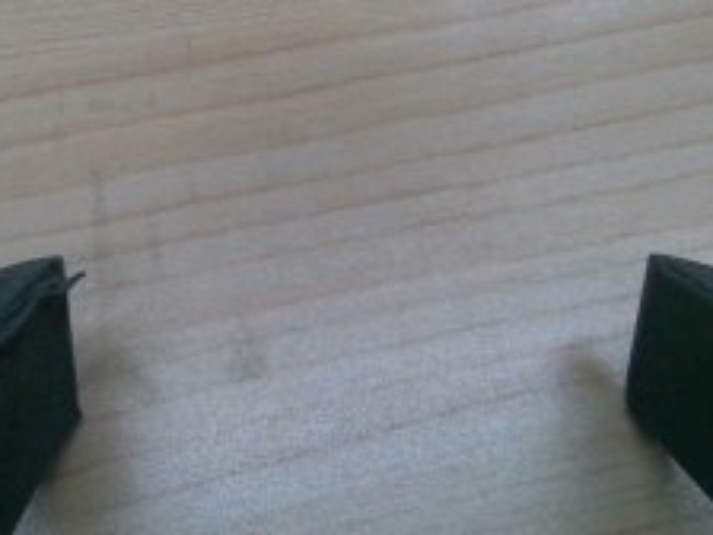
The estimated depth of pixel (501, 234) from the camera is 0.121 metres.
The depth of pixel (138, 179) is 0.119 metres.
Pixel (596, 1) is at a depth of 0.146 metres.
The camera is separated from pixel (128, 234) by 0.114 metres.
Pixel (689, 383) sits 0.086 metres from the camera.
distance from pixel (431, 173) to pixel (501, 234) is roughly 0.016 metres
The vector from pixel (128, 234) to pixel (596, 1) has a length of 0.106 metres.
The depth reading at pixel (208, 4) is 0.138 metres.
